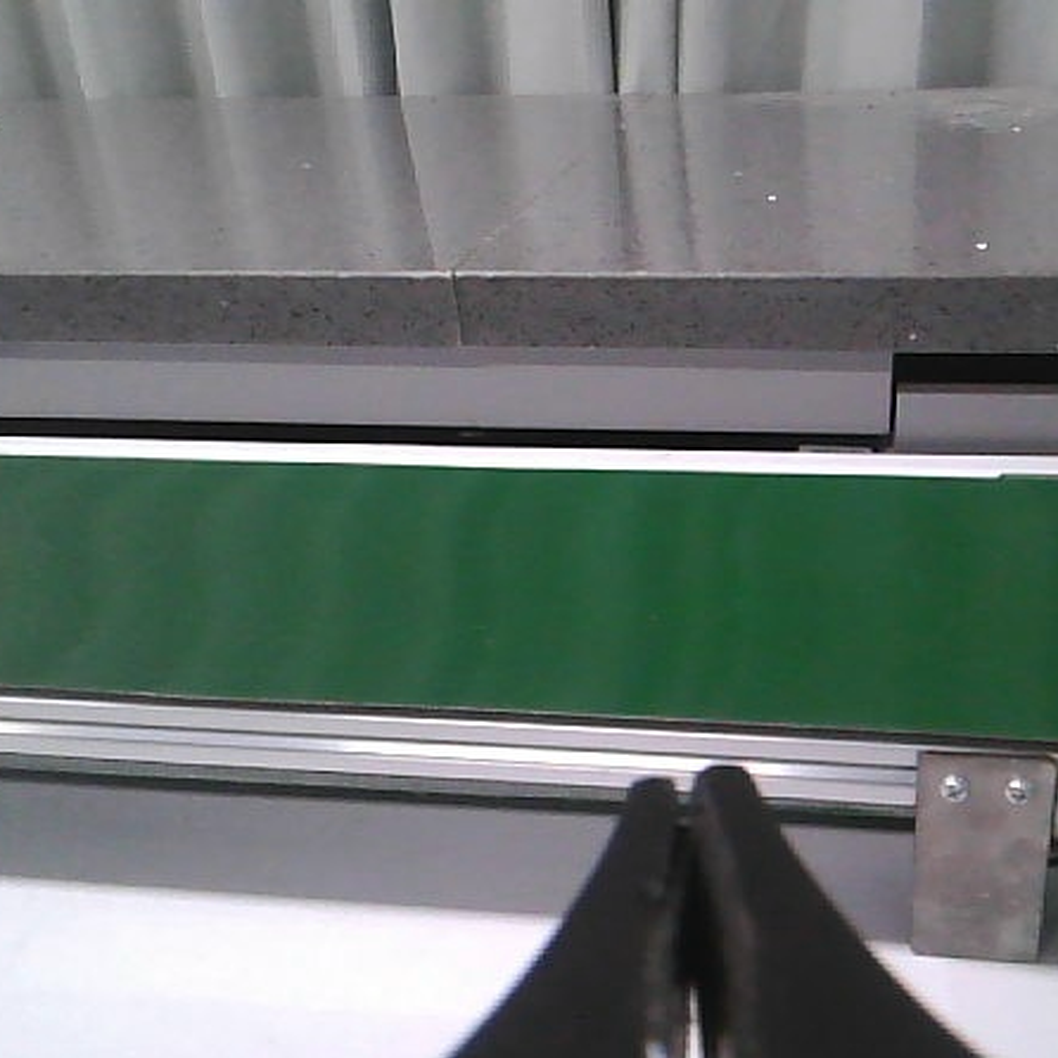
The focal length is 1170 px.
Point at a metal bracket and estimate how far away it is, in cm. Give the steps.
Location: (983, 805)
Endpoints: (917, 852), (1047, 857)
Size in pixels = √((1047 − 917)² + (857 − 852)²) = 130 px
Physical size ≈ 3.2 cm
Depth = focal length × physical size ÷ size in pixels = 1170 × 3.2 ÷ 130 = 28.8 cm
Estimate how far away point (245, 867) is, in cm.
35.7
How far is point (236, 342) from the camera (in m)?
0.620
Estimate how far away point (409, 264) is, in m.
0.609
